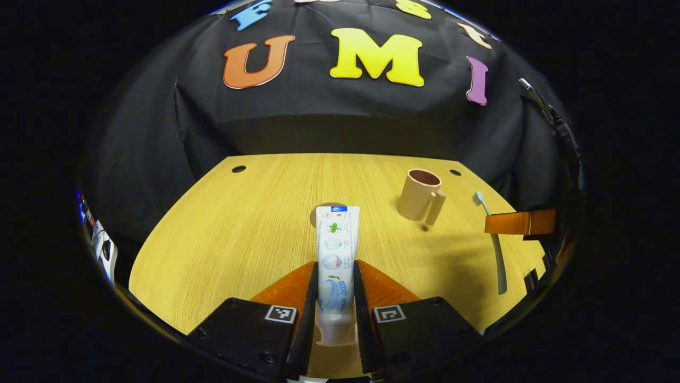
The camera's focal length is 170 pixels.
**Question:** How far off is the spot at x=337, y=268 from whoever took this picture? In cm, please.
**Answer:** 12.1

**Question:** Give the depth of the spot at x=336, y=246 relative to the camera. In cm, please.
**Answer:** 13.0

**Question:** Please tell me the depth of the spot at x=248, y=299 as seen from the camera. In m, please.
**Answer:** 0.161

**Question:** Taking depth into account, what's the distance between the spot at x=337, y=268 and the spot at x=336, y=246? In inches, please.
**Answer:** 0.8

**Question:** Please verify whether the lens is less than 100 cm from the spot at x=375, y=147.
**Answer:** yes

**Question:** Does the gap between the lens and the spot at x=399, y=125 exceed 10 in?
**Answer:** yes

